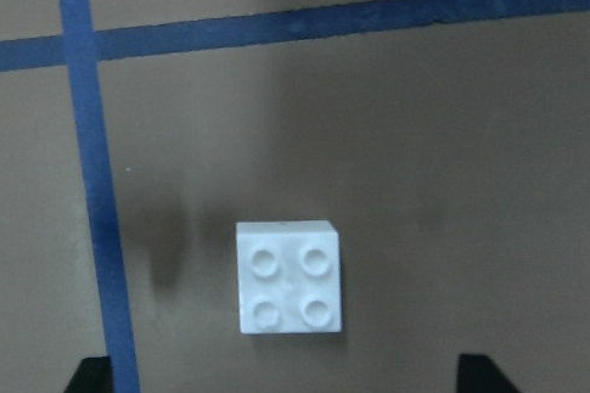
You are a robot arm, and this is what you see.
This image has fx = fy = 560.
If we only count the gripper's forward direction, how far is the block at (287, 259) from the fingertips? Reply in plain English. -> Depth-wise, along the approach, the block at (287, 259) lies in front of the fingers by 0.8 in.
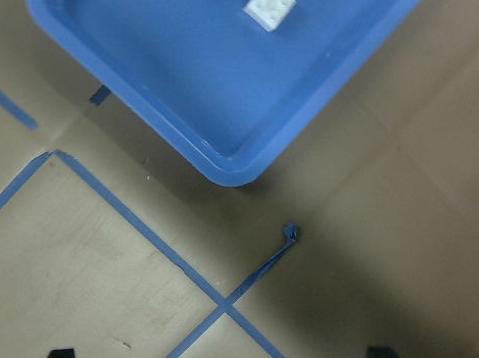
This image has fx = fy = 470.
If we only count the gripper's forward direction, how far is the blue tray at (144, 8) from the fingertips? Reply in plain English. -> Depth-wise, along the approach, the blue tray at (144, 8) lies in front of the fingers by 11.9 in.
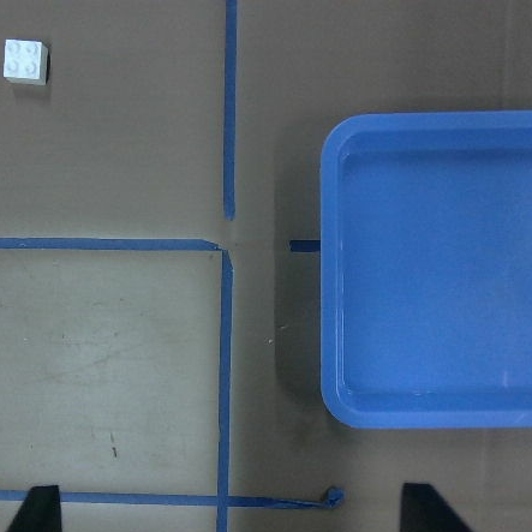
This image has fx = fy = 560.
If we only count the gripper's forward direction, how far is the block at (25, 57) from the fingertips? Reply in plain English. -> Depth-wise, along the approach, the block at (25, 57) lies in front of the fingers by 13.6 in.
